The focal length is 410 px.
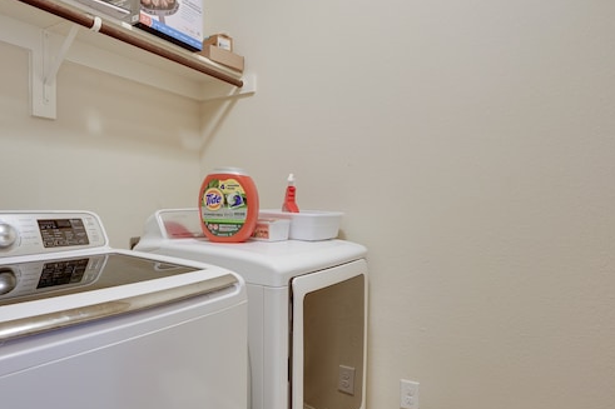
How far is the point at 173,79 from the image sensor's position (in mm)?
1941

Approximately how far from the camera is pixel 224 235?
1409mm

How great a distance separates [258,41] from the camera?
1.98 meters

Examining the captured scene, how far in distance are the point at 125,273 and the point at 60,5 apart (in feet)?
2.86

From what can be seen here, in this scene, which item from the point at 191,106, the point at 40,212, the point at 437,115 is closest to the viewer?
the point at 40,212

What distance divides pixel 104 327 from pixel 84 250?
0.63m

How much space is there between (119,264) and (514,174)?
132 cm

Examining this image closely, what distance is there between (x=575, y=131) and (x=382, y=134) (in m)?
0.64

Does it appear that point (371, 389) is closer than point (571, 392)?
No

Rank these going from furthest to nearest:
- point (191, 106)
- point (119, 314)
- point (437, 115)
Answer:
point (191, 106) → point (437, 115) → point (119, 314)

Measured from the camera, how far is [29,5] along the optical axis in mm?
1179

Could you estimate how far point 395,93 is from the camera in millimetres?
1687

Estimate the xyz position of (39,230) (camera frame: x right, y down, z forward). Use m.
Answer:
(-0.75, 0.07, 1.09)

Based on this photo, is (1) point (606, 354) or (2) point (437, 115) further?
(2) point (437, 115)

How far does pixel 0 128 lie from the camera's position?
1318 millimetres

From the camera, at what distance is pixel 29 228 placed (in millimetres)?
1063

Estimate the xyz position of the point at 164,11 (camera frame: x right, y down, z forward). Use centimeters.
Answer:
(-52, -70, 149)

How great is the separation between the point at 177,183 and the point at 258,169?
430 mm

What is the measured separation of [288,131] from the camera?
1.90 m

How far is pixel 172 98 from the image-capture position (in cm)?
200

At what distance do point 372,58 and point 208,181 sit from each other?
2.82 ft

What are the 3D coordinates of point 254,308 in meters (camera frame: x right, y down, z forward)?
(-0.15, 0.29, 1.10)

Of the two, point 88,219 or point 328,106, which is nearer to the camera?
point 88,219
